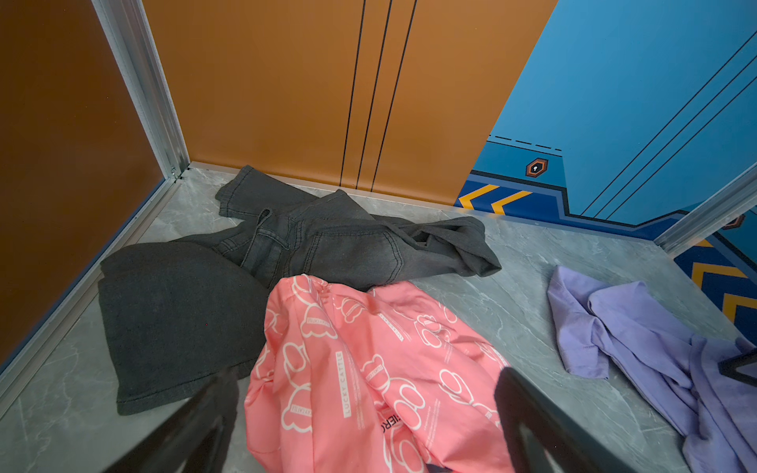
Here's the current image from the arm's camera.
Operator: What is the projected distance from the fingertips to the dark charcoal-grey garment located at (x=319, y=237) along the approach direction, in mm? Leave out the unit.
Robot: 295
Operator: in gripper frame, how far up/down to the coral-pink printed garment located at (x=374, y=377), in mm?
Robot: down 134
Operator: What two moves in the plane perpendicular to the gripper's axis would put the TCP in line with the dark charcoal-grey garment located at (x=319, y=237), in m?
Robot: left 0.073, then down 0.099
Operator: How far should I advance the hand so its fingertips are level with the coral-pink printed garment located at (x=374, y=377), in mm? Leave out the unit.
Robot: 101
